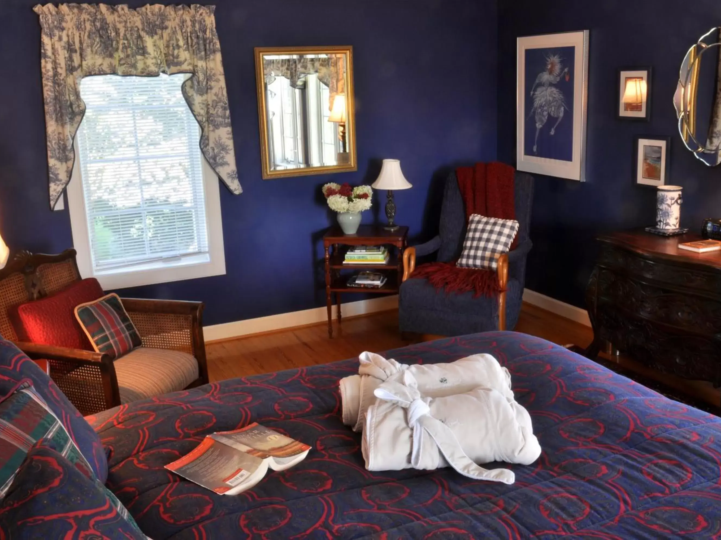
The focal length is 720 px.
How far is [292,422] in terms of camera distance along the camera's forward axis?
2.25m

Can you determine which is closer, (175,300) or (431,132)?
(175,300)

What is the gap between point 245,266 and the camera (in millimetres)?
4879

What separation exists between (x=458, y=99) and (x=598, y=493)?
3942 millimetres

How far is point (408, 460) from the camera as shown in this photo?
1944mm

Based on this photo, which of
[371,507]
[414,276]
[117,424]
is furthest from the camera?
[414,276]

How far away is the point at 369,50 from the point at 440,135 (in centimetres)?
82

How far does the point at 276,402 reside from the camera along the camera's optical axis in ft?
7.78

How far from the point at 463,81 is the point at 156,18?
221cm

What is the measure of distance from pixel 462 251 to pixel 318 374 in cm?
250

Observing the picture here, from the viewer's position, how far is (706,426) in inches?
82.6

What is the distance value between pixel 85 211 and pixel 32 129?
1.81 ft

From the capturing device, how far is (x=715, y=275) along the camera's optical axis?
10.9 ft

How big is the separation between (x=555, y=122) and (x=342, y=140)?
4.79 feet

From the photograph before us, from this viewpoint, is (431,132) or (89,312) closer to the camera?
(89,312)

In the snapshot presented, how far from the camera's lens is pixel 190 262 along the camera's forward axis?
4.74m

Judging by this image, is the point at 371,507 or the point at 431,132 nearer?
the point at 371,507

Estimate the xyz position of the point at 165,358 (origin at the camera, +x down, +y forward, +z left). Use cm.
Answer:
(42, 338, 92)

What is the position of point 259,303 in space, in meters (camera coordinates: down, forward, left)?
(0.23, 4.99, 0.70)

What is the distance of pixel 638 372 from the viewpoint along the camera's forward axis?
4090mm

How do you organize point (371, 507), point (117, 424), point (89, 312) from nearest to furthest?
point (371, 507) → point (117, 424) → point (89, 312)

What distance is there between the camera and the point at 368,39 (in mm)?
4910

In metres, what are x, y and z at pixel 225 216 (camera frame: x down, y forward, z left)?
(-0.36, 4.74, 0.89)
